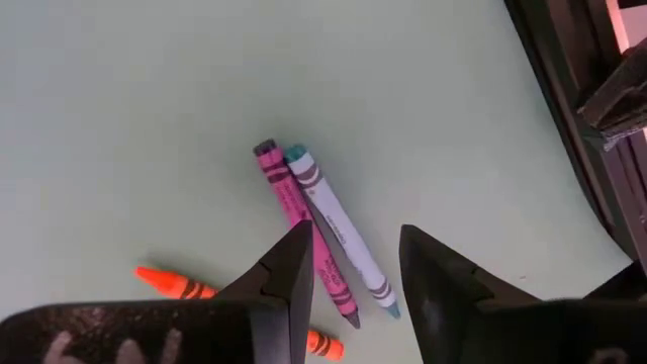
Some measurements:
After swapping the pale crayon at pixel 306,171 with the orange crayon at pixel 178,287, is the orange crayon at pixel 178,287 on the left or right side of the pale crayon at pixel 306,171, as seen by the camera? -> Right.
With respect to the orange crayon at pixel 178,287, does a leftward slide of the gripper in the camera image move it away from it or toward it? -> Toward it.
